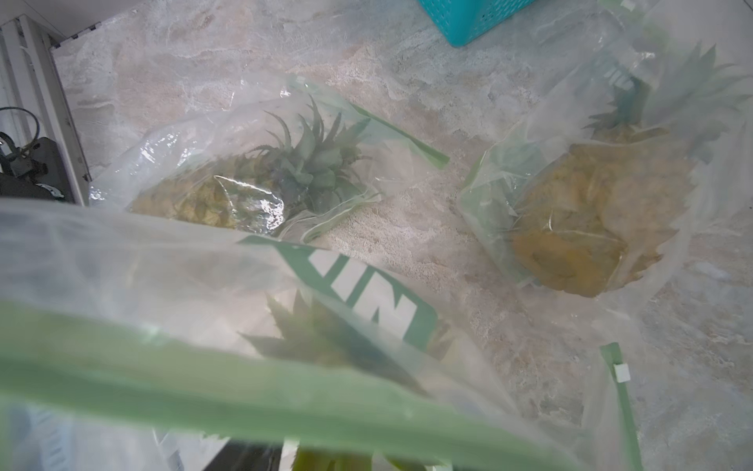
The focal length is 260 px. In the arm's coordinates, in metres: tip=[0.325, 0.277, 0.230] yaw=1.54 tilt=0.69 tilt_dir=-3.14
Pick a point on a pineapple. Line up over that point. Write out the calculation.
Pineapple: pixel (247, 192)
Where the gripper would land: (371, 342)
Error right in the image: about -0.109 m
Error up in the image: about 0.124 m
Image right, in the arm's axes = (cos(yaw), sin(yaw)) = (cos(1.54), sin(1.54)) = (0.031, 1.000)
Image up, in the arm's axes = (-sin(yaw), cos(yaw)) = (-1.000, 0.031)
Move = error right * image right + error up * image up = -0.109 * (0.031, 1.000) + 0.124 * (-1.000, 0.031) = (-0.127, -0.105) m
New position = tip + move = (0.325, 0.277) + (-0.127, -0.105) = (0.198, 0.172) m
Length of the move = sqrt((-0.127)^2 + (-0.105)^2) = 0.165 m
Lined up before moving (within 0.02 m)? 0.165 >= 0.02, so no
